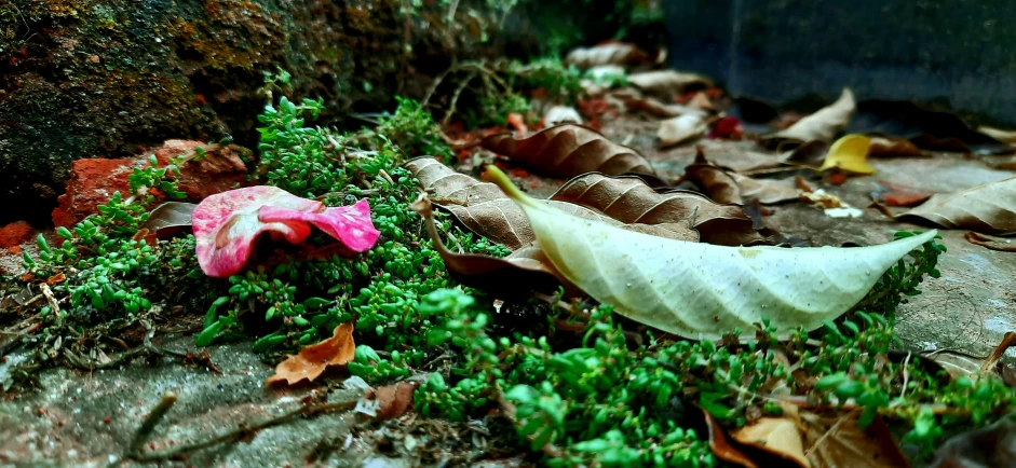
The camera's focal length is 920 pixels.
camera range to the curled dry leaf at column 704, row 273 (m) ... 0.205
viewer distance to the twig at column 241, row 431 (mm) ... 184
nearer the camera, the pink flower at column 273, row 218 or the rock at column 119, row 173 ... pink flower
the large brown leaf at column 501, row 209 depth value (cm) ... 24.6
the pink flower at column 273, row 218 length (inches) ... 1.6
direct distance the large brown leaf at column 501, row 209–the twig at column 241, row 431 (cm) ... 9.3
